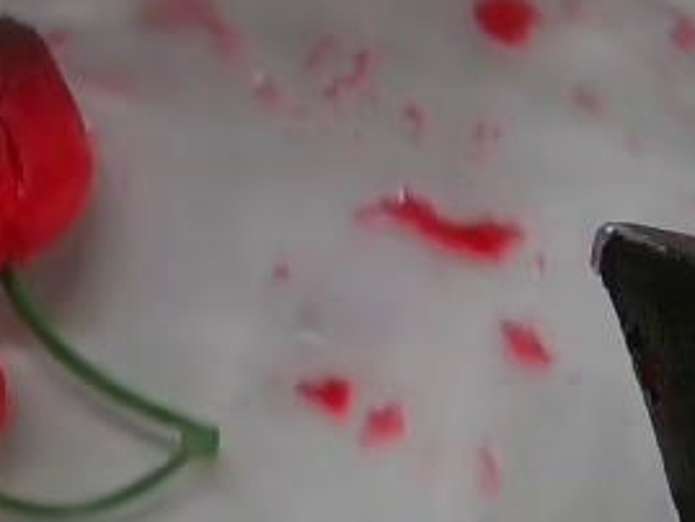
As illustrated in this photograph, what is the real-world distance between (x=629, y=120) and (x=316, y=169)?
0.04 m

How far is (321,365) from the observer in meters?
0.13

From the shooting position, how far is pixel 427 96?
0.427 feet

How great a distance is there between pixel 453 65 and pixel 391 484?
0.05 metres

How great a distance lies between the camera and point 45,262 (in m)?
0.12

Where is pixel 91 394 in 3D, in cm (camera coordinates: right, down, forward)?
(-3.2, 1.7, 12.7)

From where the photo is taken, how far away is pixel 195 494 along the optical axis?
129 millimetres

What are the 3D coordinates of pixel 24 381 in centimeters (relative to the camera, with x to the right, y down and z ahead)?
(-4.1, 1.5, 12.6)

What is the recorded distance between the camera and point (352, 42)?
5.08 inches

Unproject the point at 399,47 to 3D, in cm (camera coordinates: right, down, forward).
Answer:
(0.6, -2.7, 13.0)

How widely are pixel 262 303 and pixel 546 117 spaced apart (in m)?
0.04

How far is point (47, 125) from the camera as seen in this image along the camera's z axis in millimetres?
116

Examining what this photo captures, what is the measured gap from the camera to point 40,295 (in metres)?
0.12

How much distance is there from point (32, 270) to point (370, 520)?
0.173 ft

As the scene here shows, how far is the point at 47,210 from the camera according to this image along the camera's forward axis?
0.12 m

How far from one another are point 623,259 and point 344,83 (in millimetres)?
42

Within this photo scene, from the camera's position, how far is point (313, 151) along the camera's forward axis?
0.422ft

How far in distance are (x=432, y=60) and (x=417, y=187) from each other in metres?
0.02
